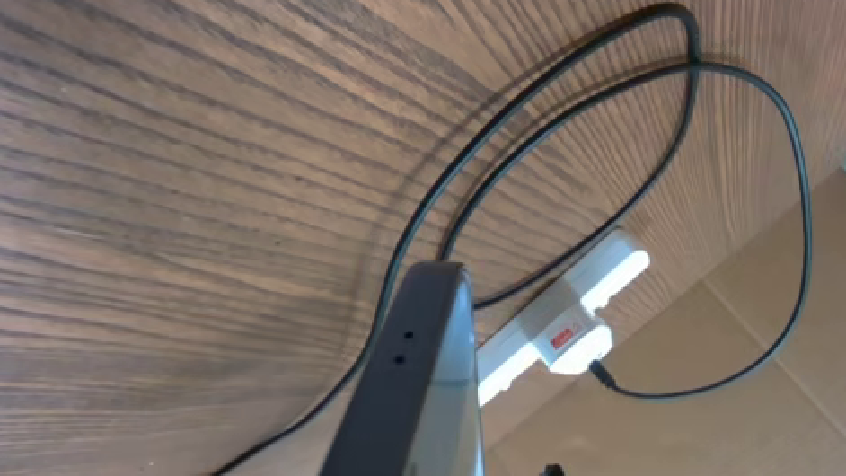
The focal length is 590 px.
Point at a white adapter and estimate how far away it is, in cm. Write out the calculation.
Location: (557, 333)
Opposite edges: (537, 299), (590, 359)
Size in the image = √((590 - 537)² + (359 - 299)²) = 80 px
Physical size ≈ 6.0 cm
Distance = focal length · physical size / size in the image = 590 · 6.0 / 80 = 44.2 cm
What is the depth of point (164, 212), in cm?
18.0
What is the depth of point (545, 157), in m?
0.285
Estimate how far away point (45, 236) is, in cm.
16.3
